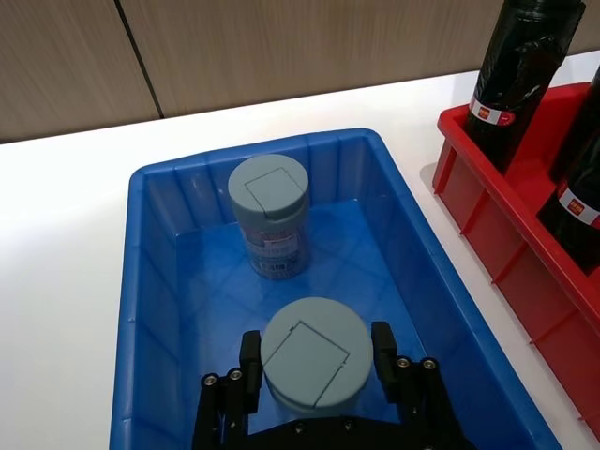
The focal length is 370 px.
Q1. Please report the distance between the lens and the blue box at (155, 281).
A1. 0.214 meters.

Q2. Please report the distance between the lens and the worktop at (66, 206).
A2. 0.325 meters.

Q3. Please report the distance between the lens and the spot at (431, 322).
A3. 0.213 meters.

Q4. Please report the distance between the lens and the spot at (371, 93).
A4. 0.429 meters.

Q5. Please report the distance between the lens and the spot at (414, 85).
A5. 0.437 meters.

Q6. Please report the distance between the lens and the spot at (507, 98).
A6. 0.228 meters.

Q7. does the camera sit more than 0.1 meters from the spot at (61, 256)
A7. Yes.

